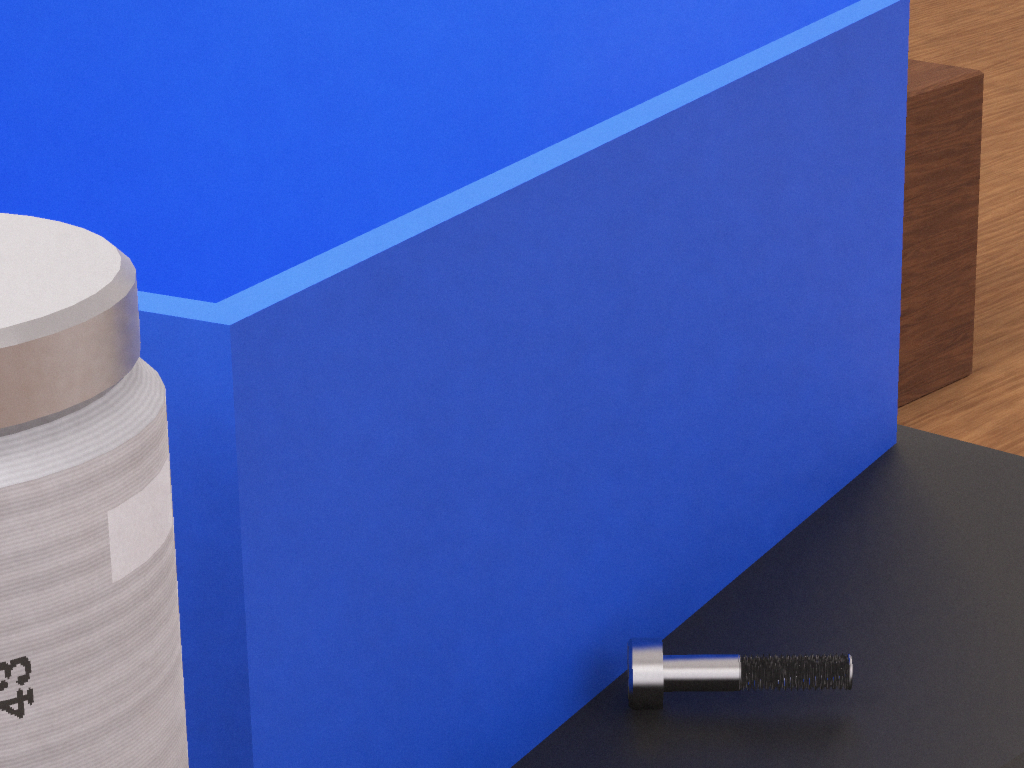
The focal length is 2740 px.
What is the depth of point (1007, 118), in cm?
430.4
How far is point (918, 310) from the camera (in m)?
3.024
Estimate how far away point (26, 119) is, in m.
0.831
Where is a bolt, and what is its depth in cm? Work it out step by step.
Pixel: (724, 672)
Endpoints: (628, 673), (852, 673)
Apparent span = 852 − 628 = 224 px
Physical span ≈ 4.7 cm
Depth = focal length × physical span / apparent span = 2740 × 4.7 / 224 = 57.5 cm
